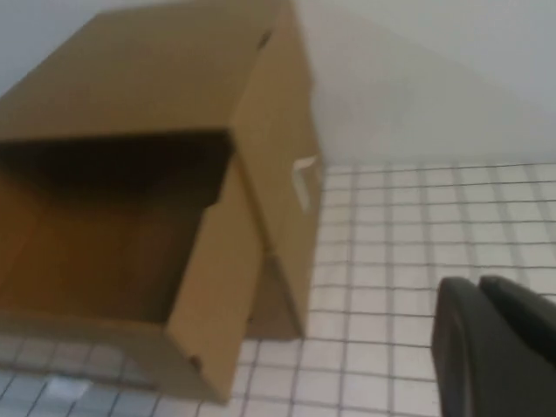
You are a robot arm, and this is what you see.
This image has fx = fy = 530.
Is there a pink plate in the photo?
No, there isn't one.
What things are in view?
Brown cardboard boxes, a white tiled surface, a pale wall and a dark gripper
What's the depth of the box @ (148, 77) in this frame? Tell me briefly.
It's 515 millimeters away.
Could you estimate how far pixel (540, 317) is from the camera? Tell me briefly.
The depth is 91 millimeters.
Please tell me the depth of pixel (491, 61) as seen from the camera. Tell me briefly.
Roughly 674 millimeters from the viewpoint.
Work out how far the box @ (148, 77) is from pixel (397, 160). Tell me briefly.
I'd say 438 millimeters.
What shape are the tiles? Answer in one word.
Rectangular
